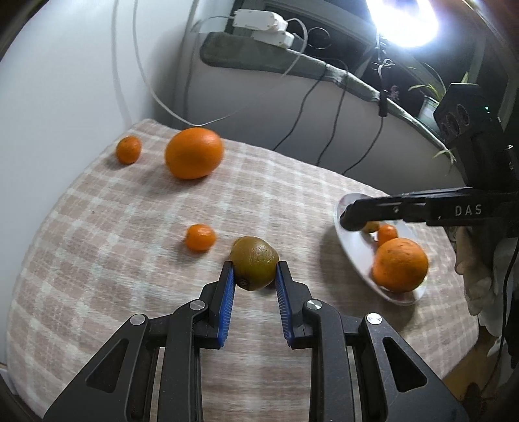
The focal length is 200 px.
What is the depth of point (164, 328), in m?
0.07
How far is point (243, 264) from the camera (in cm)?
11.2
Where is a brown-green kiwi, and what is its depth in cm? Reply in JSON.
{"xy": [256, 261], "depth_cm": 11.2}
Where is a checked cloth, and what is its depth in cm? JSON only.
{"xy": [130, 260], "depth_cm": 14.8}
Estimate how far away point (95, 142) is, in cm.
20.5
